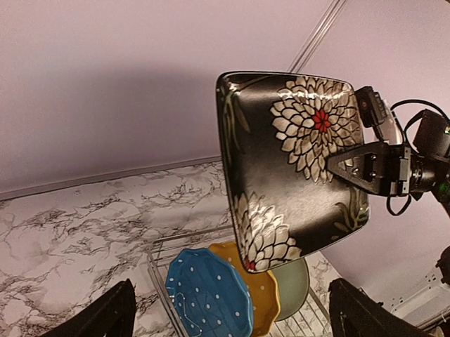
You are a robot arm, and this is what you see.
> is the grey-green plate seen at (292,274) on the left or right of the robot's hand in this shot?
right
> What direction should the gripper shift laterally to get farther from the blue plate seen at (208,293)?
right
